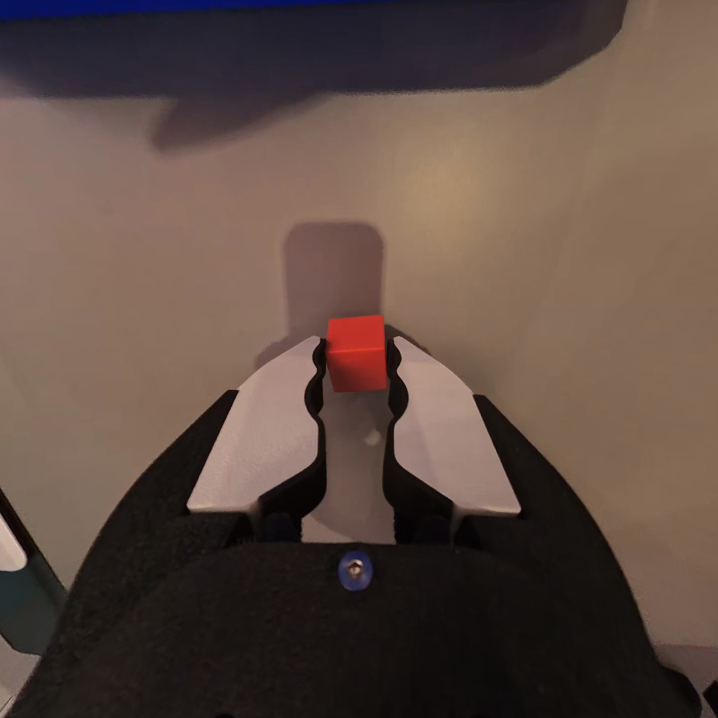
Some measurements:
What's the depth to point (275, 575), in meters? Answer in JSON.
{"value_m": 0.048}
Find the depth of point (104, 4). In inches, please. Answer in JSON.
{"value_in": 4.2}
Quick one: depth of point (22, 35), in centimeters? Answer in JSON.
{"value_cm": 12.1}
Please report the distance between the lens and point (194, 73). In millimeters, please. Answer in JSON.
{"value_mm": 122}
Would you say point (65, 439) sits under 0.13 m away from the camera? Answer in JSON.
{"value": false}
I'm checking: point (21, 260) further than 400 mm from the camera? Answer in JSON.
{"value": false}
